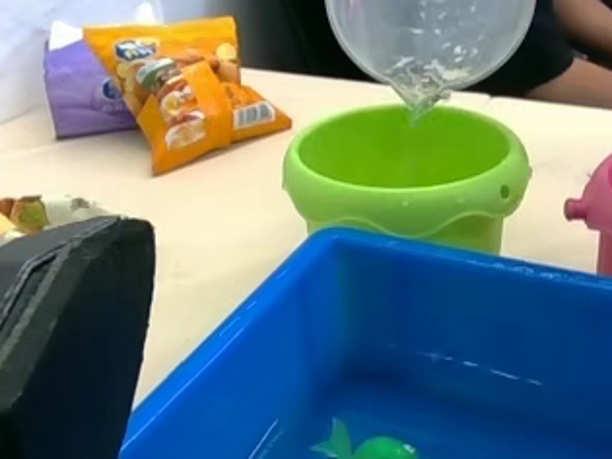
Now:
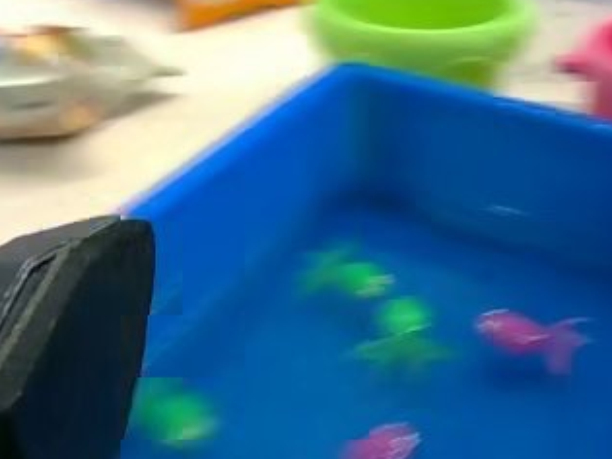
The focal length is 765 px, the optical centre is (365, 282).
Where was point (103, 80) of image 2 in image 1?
hidden
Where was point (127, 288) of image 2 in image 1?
on the gripper
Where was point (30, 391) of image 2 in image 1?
on the gripper
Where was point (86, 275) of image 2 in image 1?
on the gripper
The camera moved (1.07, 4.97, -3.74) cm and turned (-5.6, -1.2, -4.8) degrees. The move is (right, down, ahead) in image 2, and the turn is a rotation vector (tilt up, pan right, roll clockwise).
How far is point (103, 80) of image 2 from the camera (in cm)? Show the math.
In image 1: hidden, so can't triangulate
Estimated depth ≈ 44.7 cm
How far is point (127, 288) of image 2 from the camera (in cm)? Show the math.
In image 1: it moves with the camera, so can't triangulate
Estimated depth ≈ 8.5 cm
